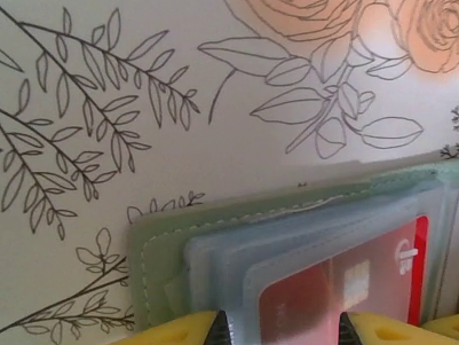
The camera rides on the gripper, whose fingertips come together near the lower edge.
To be level with the card holder at (161, 249), the gripper must still advance 7 millimetres.
In the camera picture, the jaws need to travel toward the card holder at (161, 249) by going up.
The left/right gap between the gripper fingers and the red credit card at (346, 276) measures 14 millimetres right.
